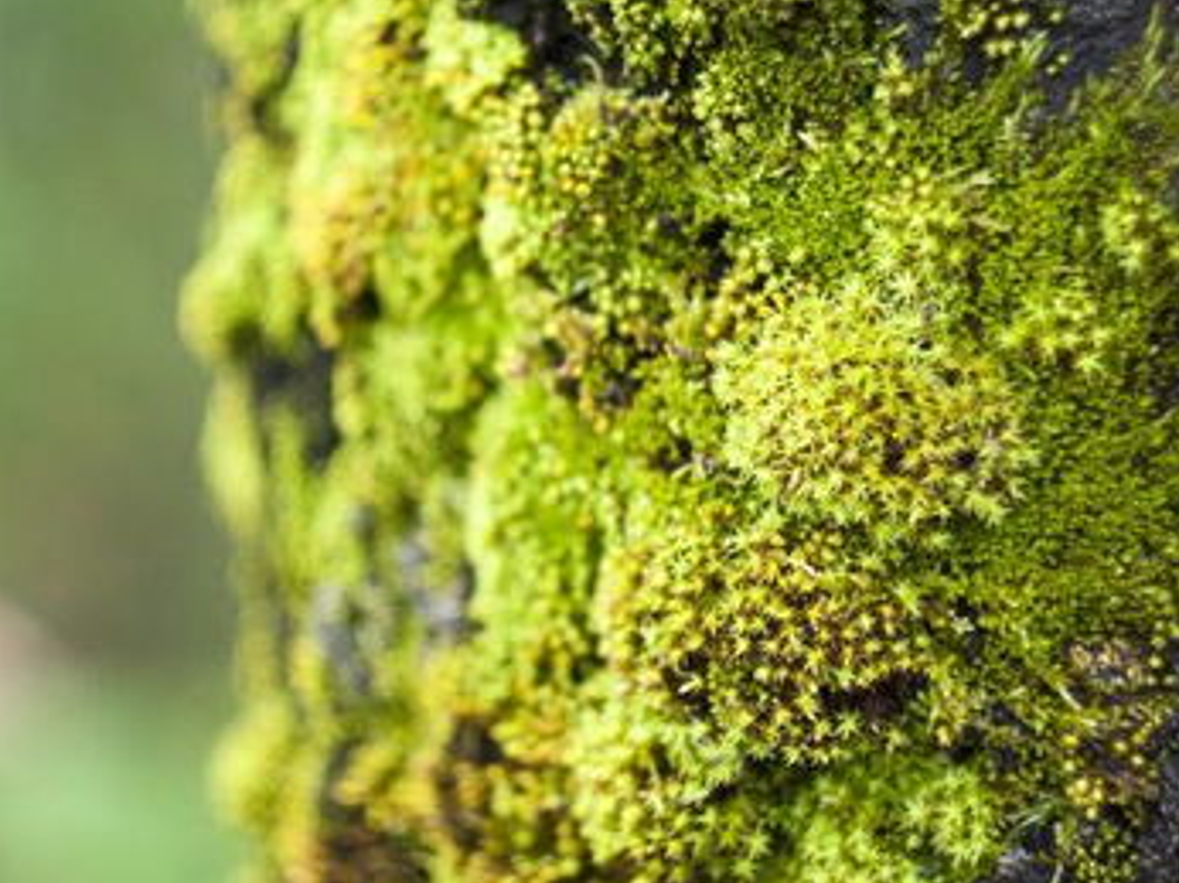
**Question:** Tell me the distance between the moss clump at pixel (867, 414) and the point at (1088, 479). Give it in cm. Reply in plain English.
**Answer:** Estimated: 2.2 cm.

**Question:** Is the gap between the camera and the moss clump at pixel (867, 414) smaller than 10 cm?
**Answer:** no

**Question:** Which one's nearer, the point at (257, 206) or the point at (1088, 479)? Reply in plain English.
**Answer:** Pretty sure it's the point at (1088, 479).

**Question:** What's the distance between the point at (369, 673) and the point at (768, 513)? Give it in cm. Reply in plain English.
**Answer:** I get 7.0 cm.

